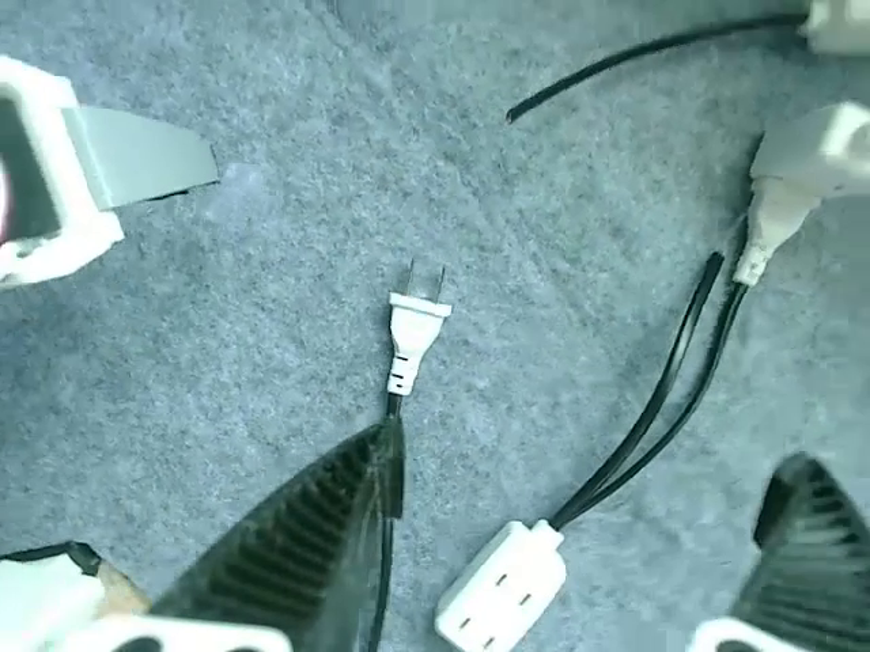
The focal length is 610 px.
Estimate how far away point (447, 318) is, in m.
0.259
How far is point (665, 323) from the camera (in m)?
0.261
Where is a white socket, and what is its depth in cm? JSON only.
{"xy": [502, 595], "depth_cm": 25.3}
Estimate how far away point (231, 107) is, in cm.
25.6
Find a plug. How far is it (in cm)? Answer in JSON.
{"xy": [415, 330], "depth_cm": 25.2}
